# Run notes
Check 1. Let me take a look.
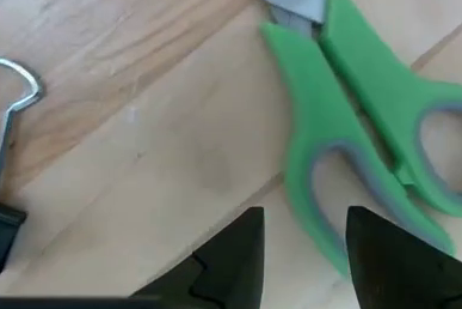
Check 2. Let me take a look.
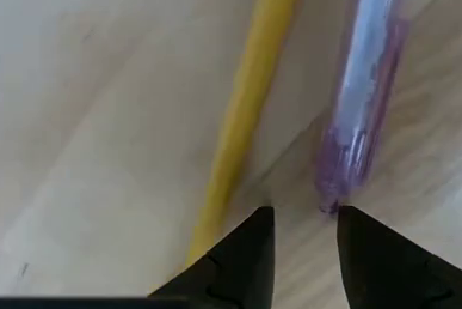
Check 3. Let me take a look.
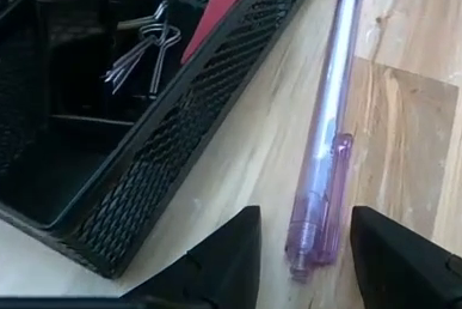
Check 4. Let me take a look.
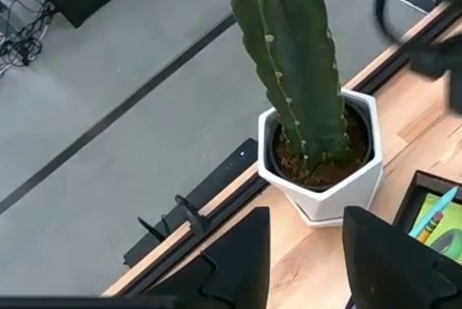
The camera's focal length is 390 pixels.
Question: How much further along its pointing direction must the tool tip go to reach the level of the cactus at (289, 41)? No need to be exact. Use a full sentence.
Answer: The gripper's remaining advance to be level with the cactus at (289, 41) is 19 cm.

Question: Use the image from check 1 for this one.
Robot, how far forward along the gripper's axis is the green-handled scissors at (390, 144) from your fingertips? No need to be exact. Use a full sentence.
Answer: The fingertips would draw level with the green-handled scissors at (390, 144) after a forward move of 2 cm.

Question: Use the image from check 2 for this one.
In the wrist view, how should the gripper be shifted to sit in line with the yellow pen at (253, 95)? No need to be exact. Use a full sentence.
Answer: To line the gripper up with the yellow pen at (253, 95), it should move 1 cm to the left and 4 cm up.

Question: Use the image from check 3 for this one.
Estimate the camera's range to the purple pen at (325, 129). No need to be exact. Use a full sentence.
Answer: The purple pen at (325, 129) is at a depth of 12 cm.

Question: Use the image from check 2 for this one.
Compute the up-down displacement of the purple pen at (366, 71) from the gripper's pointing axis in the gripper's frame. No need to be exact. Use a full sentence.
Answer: Seen from the wrist camera, the purple pen at (366, 71) sits off the gripper axis vertically, at 4 cm up.

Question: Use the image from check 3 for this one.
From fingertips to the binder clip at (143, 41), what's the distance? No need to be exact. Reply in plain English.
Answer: Distance from the fingertips to the binder clip at (143, 41): 8 cm.

